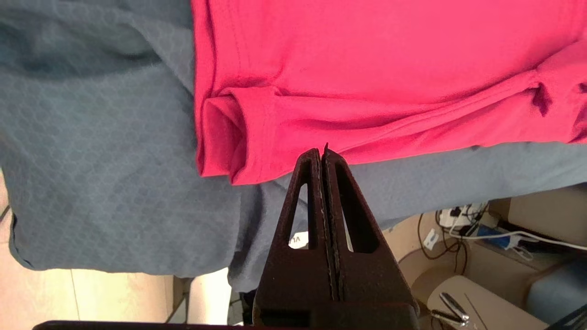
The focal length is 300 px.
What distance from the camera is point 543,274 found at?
1178 mm

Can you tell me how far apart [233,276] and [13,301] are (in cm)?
67.1

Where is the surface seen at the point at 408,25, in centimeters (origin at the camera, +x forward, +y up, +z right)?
(25.5, 12.4, 9.9)

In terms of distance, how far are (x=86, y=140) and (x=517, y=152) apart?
494mm

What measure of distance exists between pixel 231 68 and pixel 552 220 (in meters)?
1.506

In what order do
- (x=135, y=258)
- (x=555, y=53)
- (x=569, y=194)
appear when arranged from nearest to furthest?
(x=135, y=258), (x=555, y=53), (x=569, y=194)

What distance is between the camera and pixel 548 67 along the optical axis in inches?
12.67

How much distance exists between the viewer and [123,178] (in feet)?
0.621

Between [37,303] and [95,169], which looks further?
[37,303]

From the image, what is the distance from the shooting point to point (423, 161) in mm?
321

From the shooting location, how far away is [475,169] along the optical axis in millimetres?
384

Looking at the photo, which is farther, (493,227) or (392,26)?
(493,227)

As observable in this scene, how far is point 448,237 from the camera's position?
1339mm

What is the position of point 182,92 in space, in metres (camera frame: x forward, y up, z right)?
(0.184, 0.047, -0.069)

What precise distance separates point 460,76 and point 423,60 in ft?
0.171

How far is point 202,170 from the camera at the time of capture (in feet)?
0.638

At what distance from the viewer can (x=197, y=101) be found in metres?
0.178

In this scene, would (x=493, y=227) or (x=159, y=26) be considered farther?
(x=493, y=227)

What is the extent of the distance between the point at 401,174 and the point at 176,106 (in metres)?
0.231

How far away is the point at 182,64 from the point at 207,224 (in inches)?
4.39

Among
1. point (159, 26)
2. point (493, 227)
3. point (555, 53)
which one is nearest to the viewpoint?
point (159, 26)

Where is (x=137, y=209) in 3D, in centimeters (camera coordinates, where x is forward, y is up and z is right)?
(20.0, -2.7, -10.5)

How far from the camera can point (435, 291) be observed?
1.209 m
